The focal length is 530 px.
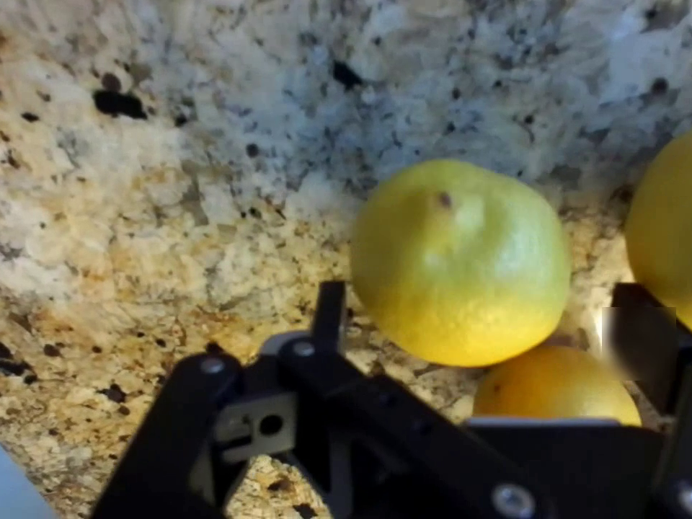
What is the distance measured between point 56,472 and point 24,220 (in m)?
0.147

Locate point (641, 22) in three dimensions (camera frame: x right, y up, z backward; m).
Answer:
(0.085, 0.069, -0.148)

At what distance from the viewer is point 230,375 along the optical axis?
0.364ft

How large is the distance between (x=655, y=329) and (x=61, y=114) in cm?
19.7

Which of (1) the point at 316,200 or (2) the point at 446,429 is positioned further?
(1) the point at 316,200

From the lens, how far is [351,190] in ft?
0.608

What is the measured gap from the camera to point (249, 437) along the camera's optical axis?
0.117m

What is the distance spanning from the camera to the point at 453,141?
0.172 m

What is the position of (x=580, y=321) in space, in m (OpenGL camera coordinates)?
(0.090, -0.024, -0.198)

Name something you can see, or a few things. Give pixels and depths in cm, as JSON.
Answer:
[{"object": "lemon", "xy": [459, 274], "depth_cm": 13.2}]

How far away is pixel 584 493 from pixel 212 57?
0.513 feet

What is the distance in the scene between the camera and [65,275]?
0.220 metres

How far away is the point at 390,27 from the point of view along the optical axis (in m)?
0.158

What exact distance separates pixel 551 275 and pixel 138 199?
14.6 cm

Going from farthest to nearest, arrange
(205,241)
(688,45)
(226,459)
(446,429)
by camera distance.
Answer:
(205,241) > (688,45) > (226,459) > (446,429)

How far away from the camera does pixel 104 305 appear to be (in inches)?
8.85

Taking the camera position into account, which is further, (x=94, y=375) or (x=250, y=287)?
(x=94, y=375)

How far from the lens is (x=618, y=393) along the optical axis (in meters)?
0.167
